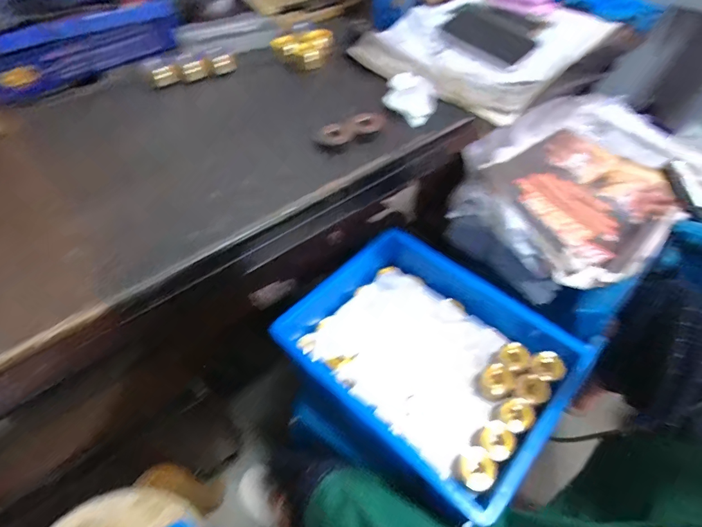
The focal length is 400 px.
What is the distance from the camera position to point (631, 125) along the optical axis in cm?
72.3

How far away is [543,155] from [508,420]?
0.464 m

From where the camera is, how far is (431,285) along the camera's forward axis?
63.2cm

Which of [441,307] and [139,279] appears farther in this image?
[441,307]

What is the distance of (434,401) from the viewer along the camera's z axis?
1.755 ft

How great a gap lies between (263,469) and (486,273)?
2.221ft

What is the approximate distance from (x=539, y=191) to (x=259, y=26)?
547 mm

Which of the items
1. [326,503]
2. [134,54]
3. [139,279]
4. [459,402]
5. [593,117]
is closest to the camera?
[139,279]

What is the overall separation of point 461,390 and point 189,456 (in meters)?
0.608

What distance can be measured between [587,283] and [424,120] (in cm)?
31.9

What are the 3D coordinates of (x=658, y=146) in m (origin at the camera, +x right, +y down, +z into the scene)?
(0.538, -0.205, 0.693)

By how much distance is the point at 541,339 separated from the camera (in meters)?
0.534

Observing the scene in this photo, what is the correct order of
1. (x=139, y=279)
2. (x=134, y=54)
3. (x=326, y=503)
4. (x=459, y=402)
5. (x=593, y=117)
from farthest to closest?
(x=593, y=117) > (x=134, y=54) > (x=459, y=402) > (x=326, y=503) > (x=139, y=279)

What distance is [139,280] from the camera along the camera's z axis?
0.363 m

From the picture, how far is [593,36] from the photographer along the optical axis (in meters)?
0.676

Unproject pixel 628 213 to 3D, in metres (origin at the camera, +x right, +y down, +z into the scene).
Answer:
(0.449, -0.081, 0.643)

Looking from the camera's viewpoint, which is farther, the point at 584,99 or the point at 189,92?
the point at 584,99

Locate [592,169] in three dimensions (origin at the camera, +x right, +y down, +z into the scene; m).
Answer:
(0.420, -0.164, 0.691)

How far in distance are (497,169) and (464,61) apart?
0.169m

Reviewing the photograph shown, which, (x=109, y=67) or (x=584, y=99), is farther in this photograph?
(x=584, y=99)

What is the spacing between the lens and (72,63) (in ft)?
1.827

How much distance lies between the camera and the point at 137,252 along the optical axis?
0.391 m

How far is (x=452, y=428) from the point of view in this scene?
0.516m
